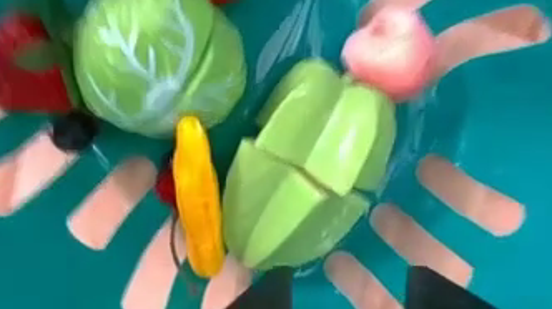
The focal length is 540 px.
If the image were rotated 180 degrees, which side would the round pale-green cabbage be on, left or right?
Right.
To get the round pale-green cabbage more centred, should the arm rotate the camera a bit right?
No.
Reading this image like a line of Arabic text, which would you reach first, the produce or the skinny yellow corn?
The produce.
Someone meant to say 'the left one' of the skinny yellow corn and the produce, as the camera sees them, but said 'the right one' by mistake. Which did they intend, the skinny yellow corn or the produce?
The skinny yellow corn.
